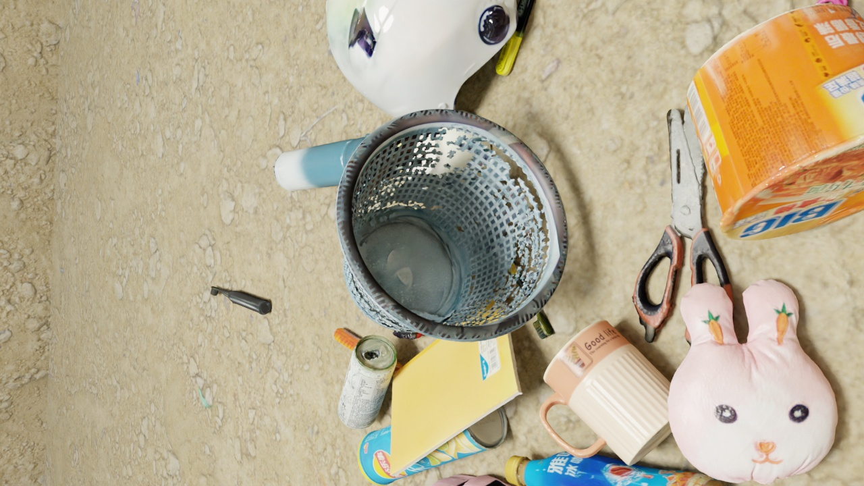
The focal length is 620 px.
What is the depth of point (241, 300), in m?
1.144
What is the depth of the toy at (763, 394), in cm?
49.3
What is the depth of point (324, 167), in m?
0.863
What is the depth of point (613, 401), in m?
0.527
